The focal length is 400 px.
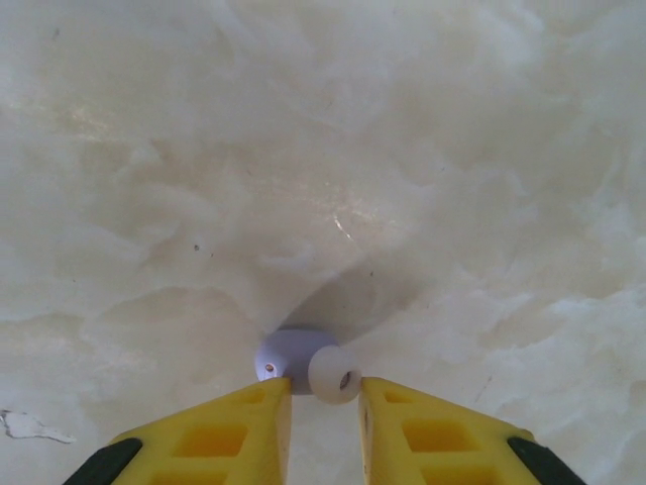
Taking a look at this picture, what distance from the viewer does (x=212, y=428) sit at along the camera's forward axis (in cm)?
7.1

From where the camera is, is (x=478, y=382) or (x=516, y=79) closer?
(x=516, y=79)

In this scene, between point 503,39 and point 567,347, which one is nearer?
point 503,39

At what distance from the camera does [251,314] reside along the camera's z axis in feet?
0.33

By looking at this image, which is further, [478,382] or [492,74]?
[478,382]

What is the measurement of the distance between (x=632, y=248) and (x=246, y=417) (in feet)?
0.41

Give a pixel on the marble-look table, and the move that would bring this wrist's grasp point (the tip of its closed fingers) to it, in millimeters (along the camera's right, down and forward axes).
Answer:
(304, 152), offset (-5, -57, -2)

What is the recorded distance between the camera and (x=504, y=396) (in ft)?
0.42

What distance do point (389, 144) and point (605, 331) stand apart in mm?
100

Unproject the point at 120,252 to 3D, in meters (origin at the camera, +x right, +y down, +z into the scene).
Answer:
(-0.045, 0.001, 0.088)

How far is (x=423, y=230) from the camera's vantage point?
4.11 inches

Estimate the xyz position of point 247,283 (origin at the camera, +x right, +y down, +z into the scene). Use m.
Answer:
(-0.018, 0.009, 0.097)

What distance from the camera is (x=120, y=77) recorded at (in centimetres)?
7.9

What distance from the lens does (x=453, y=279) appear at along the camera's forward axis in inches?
4.35

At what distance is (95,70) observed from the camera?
0.08 metres

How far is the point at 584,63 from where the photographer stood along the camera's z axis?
0.336 feet

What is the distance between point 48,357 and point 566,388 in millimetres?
154

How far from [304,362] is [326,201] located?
0.129 feet
